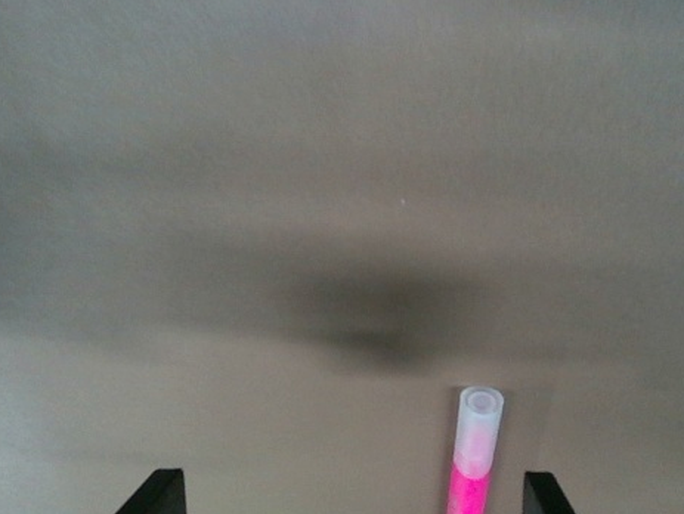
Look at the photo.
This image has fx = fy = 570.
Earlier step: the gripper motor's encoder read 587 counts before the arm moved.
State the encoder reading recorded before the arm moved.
587 counts

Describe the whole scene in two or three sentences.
The view is of a plain grey-brown surface with a blurry dark shadow near the middle. A pink tube-shaped object with a translucent whitish end, like a marker, is at the bottom right, partly cut off by the edge of the photo. Two black gripper tips poke in from the bottom edge, one on either side of it.

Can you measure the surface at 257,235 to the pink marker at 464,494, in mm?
I'd say 130 mm.

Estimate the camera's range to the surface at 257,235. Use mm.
Roughly 177 mm.

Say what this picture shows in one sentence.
A bright pink marker-like object with a translucent whitish end lies on a plain grey-brown surface, with two dark gripper tips at the bottom edge.

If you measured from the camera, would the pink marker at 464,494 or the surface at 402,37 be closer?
That's the surface at 402,37.

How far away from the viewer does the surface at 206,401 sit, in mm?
I'd say 221 mm.

